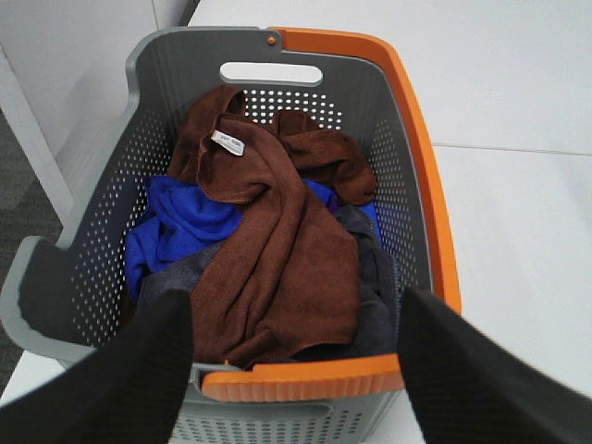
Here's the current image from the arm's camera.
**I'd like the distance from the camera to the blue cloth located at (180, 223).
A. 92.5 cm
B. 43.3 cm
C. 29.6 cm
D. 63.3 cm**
B.

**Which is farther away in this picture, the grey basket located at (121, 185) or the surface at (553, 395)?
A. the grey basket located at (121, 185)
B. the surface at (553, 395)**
A.

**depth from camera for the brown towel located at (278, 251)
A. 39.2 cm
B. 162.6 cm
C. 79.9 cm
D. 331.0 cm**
A.

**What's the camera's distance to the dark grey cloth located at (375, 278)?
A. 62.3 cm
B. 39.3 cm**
B.

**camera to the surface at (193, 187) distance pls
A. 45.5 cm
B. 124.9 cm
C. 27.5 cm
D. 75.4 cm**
A.

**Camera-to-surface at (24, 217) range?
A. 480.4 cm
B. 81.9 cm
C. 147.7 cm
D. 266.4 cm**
C.

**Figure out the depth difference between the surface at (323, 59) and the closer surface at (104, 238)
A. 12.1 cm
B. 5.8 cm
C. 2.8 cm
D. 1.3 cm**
A.

